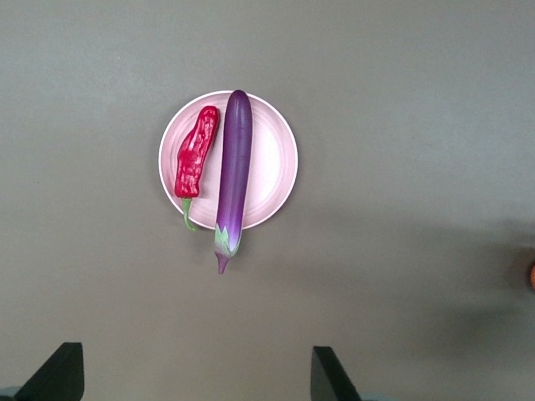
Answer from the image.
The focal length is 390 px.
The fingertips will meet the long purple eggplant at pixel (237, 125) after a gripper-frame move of 3.0 cm to the right, 16.0 cm up and 36.8 cm forward.
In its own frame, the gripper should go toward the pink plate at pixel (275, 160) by 8.7 cm to the right and 11.6 cm up.
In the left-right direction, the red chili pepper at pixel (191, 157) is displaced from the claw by 3.3 cm to the left.
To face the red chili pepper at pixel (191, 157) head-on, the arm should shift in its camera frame up.
